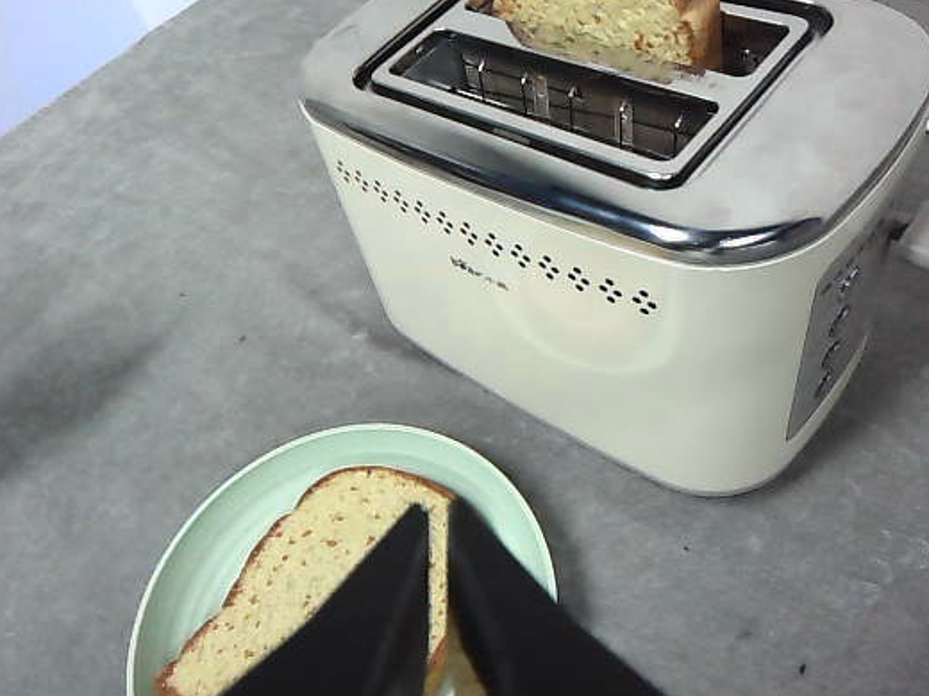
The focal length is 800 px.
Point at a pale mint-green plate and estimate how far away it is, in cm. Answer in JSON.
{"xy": [202, 559], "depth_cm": 41.6}
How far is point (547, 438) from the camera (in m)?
0.435
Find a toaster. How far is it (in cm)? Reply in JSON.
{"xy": [644, 250], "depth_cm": 27.2}
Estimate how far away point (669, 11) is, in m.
0.318
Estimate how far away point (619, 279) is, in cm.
28.9
